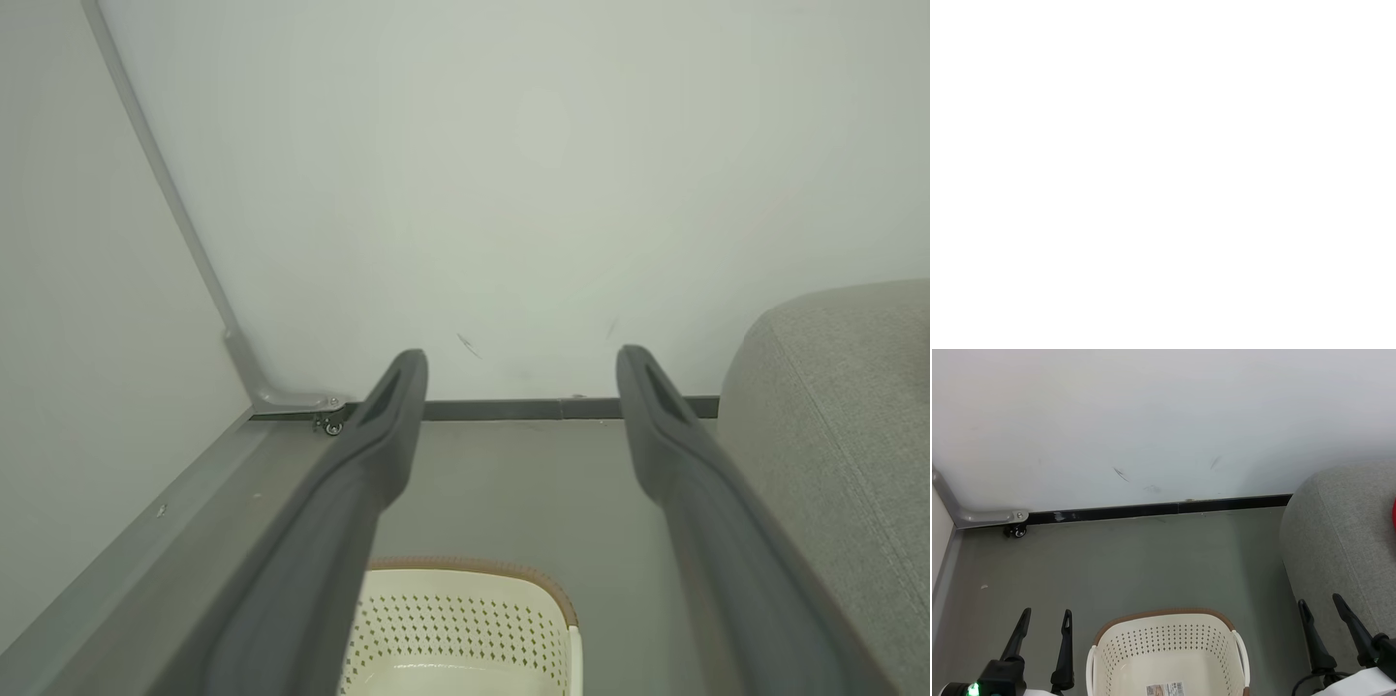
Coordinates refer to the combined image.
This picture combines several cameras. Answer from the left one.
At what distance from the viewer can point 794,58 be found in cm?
57.1

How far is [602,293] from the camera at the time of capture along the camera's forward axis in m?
0.79

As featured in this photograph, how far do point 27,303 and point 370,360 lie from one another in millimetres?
523

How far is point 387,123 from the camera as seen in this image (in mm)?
754

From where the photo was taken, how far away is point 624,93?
2.117 ft

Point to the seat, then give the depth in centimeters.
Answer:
[894, 434], 28.1 centimeters

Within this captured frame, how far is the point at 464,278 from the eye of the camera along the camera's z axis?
2.774 feet

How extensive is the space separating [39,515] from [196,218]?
0.55 m

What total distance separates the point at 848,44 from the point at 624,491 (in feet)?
2.17

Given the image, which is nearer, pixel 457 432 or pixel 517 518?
pixel 517 518

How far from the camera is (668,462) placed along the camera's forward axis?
0.08 meters

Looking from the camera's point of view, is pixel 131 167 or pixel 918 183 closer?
pixel 918 183

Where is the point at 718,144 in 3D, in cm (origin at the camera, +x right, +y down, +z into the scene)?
(34.3, -27.5, 64.2)

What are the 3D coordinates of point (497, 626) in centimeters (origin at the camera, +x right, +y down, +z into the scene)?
(3.7, 32.3, 52.9)

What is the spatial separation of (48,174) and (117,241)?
5.06 inches

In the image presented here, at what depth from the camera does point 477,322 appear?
882 mm

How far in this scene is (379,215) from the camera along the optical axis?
32.72 inches

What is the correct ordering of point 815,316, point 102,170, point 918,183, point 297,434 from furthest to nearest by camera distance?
point 297,434, point 102,170, point 918,183, point 815,316
